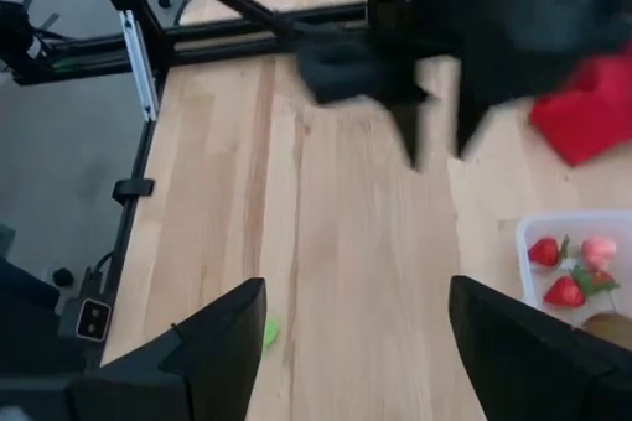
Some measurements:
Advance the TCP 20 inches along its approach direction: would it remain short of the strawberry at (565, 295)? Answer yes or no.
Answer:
No
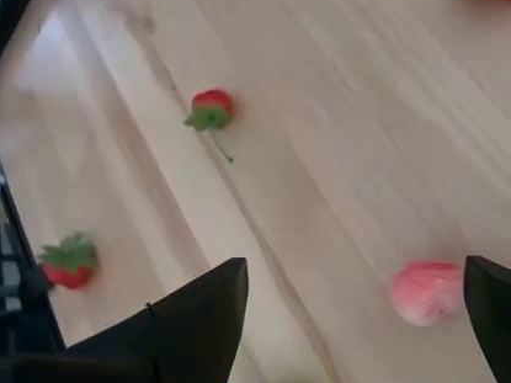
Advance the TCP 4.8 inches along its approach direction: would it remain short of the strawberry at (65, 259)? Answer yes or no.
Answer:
Yes
